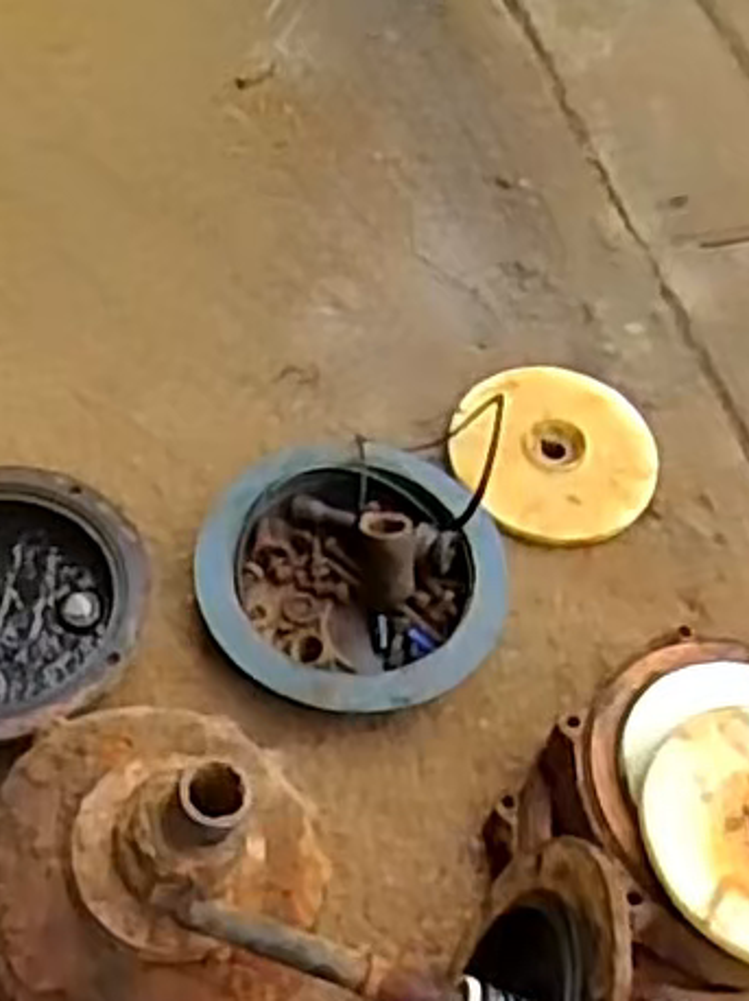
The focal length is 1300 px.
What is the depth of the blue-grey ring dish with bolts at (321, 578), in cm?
65.3
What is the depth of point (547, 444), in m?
0.71
